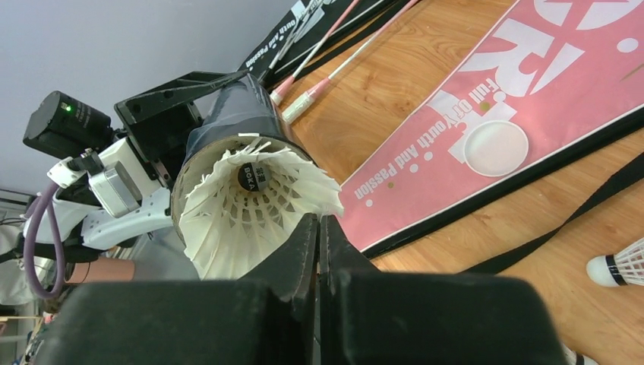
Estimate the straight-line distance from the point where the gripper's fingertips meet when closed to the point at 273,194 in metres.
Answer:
0.022

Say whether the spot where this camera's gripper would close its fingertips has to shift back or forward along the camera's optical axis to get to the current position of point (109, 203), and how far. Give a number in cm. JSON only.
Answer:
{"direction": "forward", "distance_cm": 13.2}

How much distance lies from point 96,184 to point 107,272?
25.42 inches

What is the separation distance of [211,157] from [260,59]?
657mm

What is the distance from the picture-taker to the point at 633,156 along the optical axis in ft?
1.005

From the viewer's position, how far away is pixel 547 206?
337 mm

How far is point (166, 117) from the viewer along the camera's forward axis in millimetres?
330

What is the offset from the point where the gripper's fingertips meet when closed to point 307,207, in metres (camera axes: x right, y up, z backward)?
(0.001, 0.006, 0.001)

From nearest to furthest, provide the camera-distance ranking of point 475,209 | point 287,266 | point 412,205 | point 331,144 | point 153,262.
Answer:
point 287,266 < point 475,209 < point 412,205 < point 331,144 < point 153,262

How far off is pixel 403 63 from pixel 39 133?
46.7cm

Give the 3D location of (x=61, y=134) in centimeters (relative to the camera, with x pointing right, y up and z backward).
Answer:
(-25.9, 4.7, -32.6)

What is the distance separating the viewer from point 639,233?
289mm

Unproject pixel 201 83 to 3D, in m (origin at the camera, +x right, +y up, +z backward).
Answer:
(-0.119, 0.099, -0.332)

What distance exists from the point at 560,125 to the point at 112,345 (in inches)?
16.45

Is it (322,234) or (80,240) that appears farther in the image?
(80,240)

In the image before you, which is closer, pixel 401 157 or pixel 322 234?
pixel 322 234

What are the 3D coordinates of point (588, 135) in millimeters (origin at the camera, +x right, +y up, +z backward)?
(270, 45, -322)

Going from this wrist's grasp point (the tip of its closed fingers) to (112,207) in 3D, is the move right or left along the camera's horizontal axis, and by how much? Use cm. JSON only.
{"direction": "left", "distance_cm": 17.5}

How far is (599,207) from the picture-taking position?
0.311 meters

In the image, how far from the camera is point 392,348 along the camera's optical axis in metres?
0.030

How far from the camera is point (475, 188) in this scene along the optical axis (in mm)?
374

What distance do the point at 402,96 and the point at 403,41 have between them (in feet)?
0.328

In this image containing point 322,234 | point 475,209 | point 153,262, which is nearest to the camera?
point 322,234

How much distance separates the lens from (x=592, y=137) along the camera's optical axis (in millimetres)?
320

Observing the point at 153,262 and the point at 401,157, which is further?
the point at 153,262

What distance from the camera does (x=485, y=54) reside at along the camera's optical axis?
1.336 feet

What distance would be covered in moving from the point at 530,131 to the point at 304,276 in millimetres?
370
